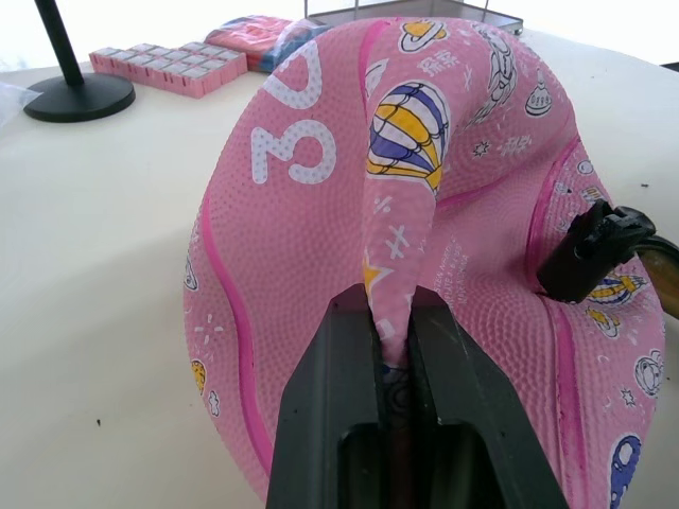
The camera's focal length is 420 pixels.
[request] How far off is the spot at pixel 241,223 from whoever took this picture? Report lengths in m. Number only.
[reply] 0.112
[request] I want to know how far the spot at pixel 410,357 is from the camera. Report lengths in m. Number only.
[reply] 0.069
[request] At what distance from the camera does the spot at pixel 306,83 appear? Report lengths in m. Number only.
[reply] 0.109
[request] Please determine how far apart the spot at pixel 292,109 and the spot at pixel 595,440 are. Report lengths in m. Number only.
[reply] 0.115
